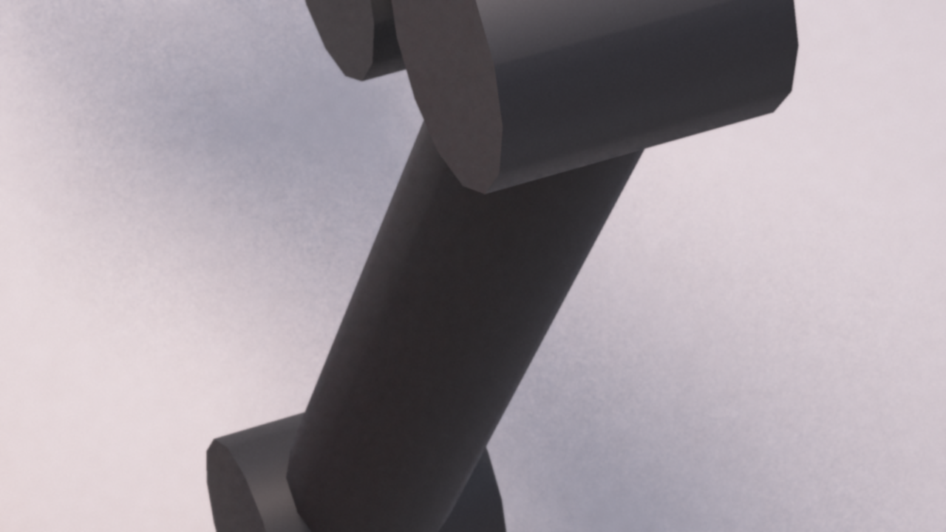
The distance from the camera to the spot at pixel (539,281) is 1.21 metres.
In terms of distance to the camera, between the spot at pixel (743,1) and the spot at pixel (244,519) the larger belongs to the spot at pixel (244,519).
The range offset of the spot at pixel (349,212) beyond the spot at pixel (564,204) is 0.53 metres.
